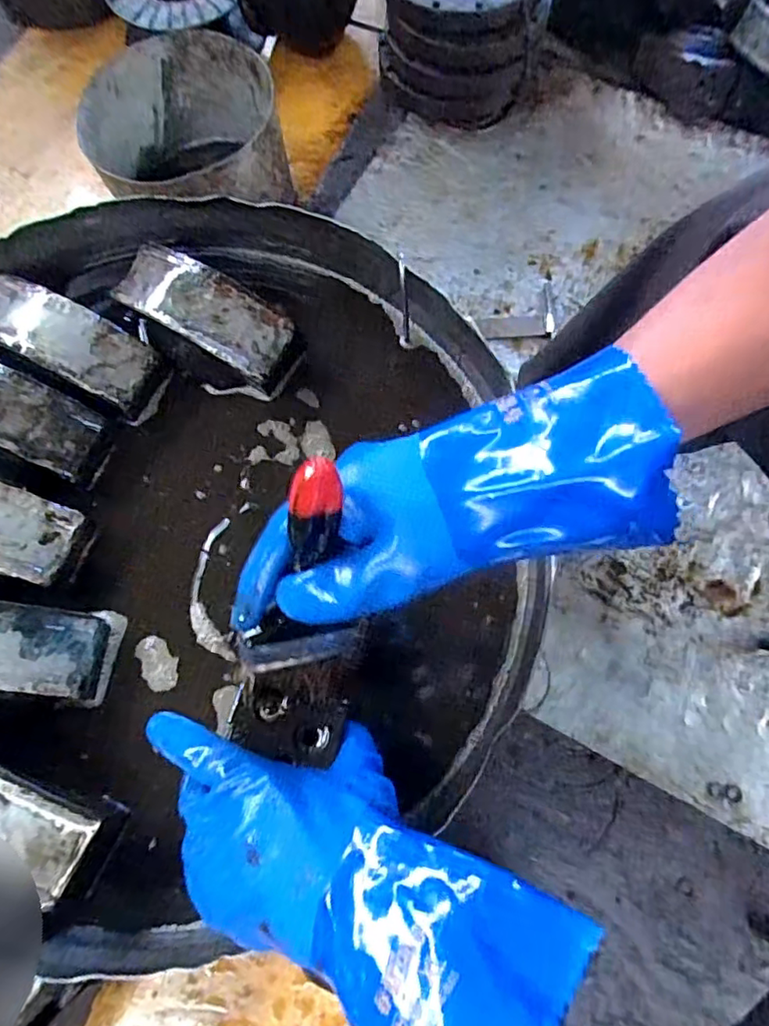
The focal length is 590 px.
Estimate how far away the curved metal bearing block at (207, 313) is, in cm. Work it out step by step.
Opposite edges: (127, 271), (287, 382)
Real span ≈ 16.4 cm
Span in the image = √((287 - 127)² + (382 - 271)²) = 195 px
Depth = focal length · real span / span in the image = 590 · 16.4 / 195 = 49.6 cm
